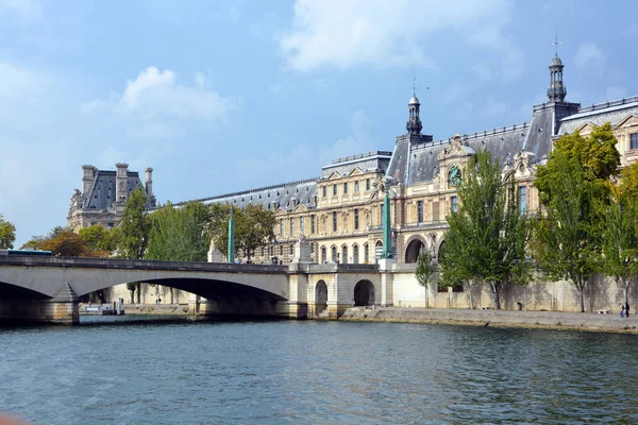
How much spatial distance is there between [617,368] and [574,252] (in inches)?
1143

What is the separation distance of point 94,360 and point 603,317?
36.2 m

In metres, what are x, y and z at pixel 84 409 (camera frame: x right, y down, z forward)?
(-8.76, 7.37, 37.16)

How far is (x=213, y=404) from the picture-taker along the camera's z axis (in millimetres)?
38562

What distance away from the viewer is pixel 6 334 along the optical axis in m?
69.9

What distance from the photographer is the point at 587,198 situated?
248 feet

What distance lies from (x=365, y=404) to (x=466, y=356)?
53.8 ft

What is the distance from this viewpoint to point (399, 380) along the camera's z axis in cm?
4462

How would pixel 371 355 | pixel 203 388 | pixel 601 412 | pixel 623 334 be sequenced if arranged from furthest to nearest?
1. pixel 623 334
2. pixel 371 355
3. pixel 203 388
4. pixel 601 412

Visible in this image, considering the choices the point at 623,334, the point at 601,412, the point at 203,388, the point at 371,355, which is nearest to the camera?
the point at 601,412

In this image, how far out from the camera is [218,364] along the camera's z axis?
5150 cm

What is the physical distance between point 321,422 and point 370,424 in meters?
1.73

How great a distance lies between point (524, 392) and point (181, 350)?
985 inches

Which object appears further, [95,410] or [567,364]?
[567,364]

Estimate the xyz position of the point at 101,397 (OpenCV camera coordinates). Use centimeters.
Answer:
(-873, 745, 3991)

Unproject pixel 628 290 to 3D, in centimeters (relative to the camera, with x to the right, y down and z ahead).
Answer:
(2342, 591, 7512)

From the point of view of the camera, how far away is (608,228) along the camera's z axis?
72188 mm

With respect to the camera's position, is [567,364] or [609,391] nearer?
[609,391]

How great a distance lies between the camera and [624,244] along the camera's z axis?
71750 millimetres

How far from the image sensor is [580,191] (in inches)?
2953

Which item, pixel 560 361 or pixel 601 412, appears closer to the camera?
pixel 601 412

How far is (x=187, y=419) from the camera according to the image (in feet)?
116

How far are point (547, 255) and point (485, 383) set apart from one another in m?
35.3
